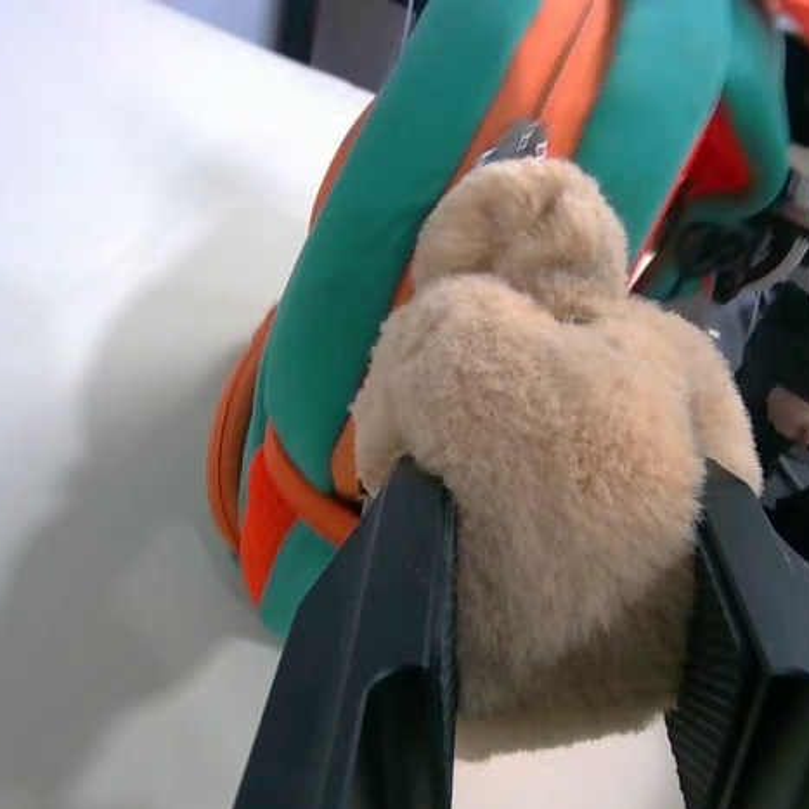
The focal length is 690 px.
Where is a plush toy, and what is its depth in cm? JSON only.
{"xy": [550, 432], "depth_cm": 6.9}
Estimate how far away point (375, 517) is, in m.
0.069
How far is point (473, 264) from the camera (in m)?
0.099
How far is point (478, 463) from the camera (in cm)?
7.1
